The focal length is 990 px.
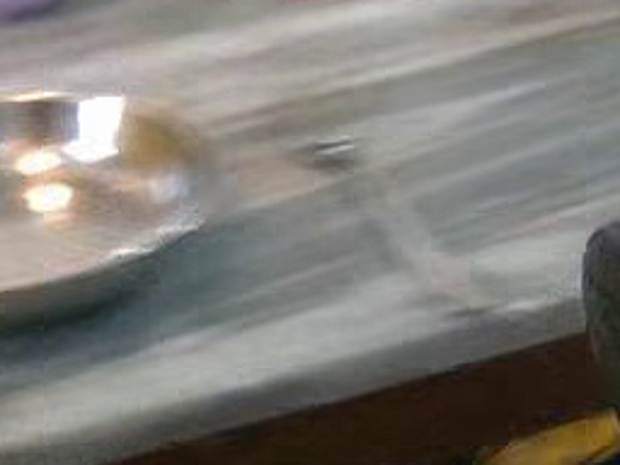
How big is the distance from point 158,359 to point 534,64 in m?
0.306

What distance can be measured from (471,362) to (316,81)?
22.3 centimetres

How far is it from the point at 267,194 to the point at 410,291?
0.083 m

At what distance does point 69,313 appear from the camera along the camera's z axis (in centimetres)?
30.3

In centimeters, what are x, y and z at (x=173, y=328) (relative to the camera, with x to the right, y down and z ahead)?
(-4.3, 3.0, 30.9)

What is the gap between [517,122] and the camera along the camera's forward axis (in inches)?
17.84

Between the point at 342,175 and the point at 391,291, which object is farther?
the point at 342,175

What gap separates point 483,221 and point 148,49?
0.261 meters

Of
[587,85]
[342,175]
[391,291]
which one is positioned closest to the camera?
[391,291]

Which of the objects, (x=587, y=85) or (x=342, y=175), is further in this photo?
(x=587, y=85)

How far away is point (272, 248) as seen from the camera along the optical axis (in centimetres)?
35.1

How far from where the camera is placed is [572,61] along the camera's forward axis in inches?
20.68

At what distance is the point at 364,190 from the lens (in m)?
0.392

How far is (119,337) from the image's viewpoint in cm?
30.4

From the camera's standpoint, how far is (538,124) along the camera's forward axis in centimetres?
45.0

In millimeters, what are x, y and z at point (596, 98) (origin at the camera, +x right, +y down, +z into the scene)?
(136, -65, 480)

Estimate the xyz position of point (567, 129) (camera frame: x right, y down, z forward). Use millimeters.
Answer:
(114, -47, 447)

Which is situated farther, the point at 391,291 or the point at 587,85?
the point at 587,85

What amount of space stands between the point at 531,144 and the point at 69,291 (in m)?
0.225

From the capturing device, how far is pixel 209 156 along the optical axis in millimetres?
350

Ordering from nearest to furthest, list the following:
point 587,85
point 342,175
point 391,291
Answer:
point 391,291 < point 342,175 < point 587,85

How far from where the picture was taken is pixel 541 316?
325 millimetres

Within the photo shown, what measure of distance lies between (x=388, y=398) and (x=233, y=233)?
0.262 ft
